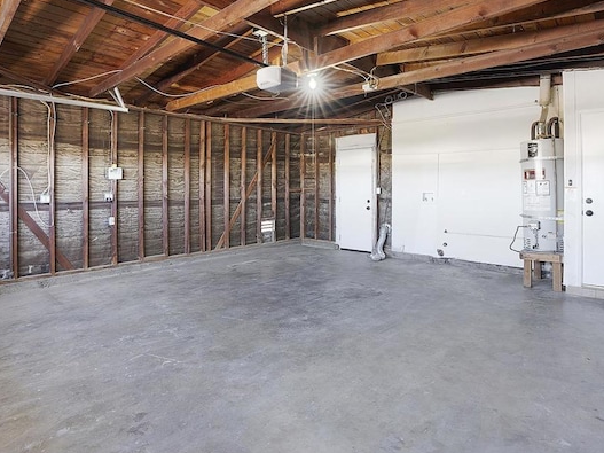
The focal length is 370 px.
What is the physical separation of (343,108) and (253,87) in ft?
10.3

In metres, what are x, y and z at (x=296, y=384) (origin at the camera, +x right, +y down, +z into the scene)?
(-0.04, 1.03, 2.45)

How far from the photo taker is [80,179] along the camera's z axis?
5325mm

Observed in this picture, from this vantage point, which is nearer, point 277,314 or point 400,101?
point 277,314

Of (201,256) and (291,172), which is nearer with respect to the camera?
(201,256)

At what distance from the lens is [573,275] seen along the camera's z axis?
4397mm

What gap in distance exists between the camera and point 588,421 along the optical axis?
2045mm

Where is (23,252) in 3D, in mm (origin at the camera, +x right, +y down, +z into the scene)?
(-3602, 340, 4882)

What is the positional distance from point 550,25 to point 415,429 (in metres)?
3.83

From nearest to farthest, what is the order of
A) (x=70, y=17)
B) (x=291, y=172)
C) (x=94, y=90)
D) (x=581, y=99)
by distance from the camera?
1. (x=70, y=17)
2. (x=581, y=99)
3. (x=94, y=90)
4. (x=291, y=172)

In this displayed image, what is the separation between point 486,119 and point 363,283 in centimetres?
314

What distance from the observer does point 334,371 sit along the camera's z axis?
104 inches

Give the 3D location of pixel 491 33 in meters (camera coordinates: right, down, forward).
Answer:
(1.97, -2.00, 3.86)

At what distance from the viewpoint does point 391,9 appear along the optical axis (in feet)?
10.2

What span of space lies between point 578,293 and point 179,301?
4.66 m

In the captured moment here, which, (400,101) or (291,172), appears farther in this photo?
(291,172)

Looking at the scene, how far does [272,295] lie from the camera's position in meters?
4.52

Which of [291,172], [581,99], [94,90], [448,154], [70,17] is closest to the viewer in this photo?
[70,17]

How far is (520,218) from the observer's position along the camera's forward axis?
17.7 feet

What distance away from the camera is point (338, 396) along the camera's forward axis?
2313mm

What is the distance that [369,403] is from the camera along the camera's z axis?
2.24 m

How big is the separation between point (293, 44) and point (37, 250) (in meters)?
4.24

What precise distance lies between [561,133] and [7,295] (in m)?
7.19
